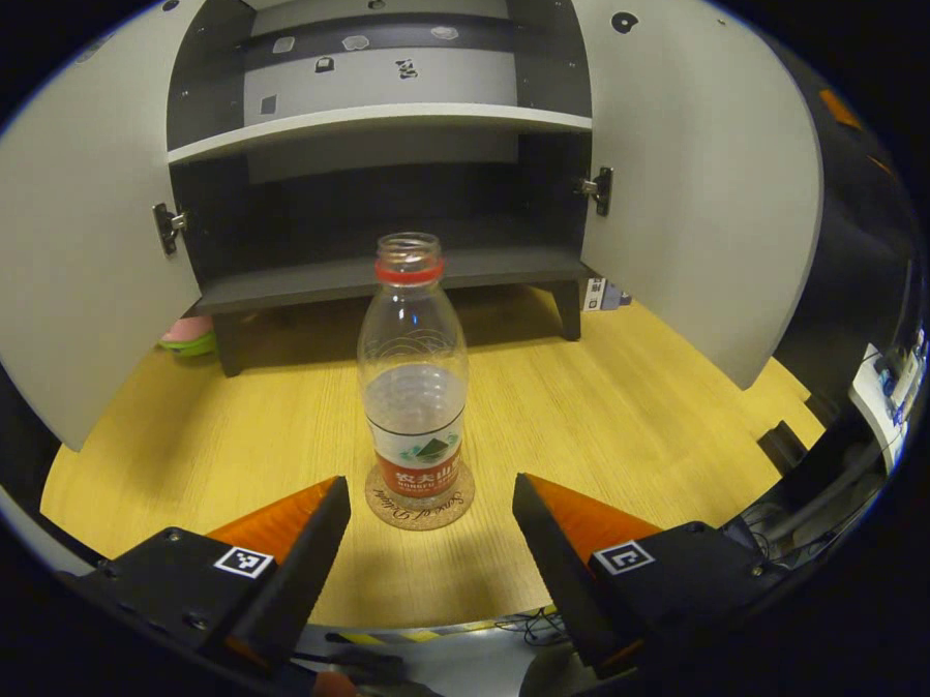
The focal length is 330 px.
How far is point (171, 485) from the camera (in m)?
0.232
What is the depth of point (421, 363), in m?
0.151
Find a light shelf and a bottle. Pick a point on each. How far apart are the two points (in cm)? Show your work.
Light shelf: pixel (379, 114), depth: about 23.5 cm
Bottle: pixel (412, 366), depth: about 15.1 cm
Difference in the image plane: about 24.3 cm
Depth difference = 23.5 - 15.1 = 8.4 cm
Distance = sqrt(difference in the image plane^2 + depth difference^2) = sqrt(24.3^2 + 8.4^2) = 25.7 cm
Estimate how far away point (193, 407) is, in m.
0.331
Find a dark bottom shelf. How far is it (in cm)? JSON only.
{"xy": [321, 278], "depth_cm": 35.4}
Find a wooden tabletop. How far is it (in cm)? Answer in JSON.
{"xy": [596, 418], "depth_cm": 31.3}
